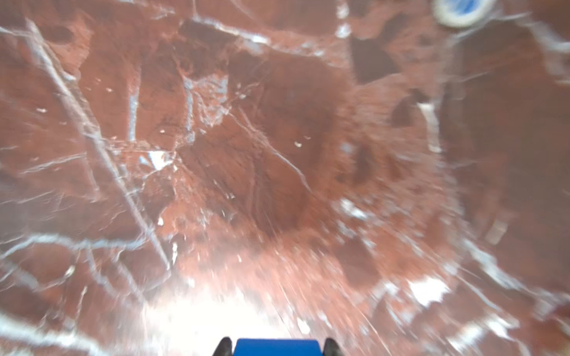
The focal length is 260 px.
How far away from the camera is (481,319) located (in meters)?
0.16

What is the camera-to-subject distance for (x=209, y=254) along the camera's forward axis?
148mm

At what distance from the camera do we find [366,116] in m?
0.15

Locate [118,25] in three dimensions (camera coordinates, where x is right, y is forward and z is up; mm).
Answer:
(-89, 142, 75)

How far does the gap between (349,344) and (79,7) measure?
233 mm

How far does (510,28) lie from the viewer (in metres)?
0.16

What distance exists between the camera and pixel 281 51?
15.0 centimetres

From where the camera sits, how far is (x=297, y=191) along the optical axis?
0.498 ft

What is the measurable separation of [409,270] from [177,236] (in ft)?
0.45

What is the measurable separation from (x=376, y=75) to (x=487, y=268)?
5.02 inches

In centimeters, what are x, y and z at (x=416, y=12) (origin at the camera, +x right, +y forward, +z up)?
(7.2, 15.5, 8.4)

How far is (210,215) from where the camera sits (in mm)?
148

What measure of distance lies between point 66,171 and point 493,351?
27.4cm

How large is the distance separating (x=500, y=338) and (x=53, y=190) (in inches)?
10.95

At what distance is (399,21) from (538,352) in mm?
208

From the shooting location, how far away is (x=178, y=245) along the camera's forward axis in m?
0.15

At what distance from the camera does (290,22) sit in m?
0.15

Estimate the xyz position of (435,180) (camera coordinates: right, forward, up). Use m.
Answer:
(0.088, 0.158, -0.002)
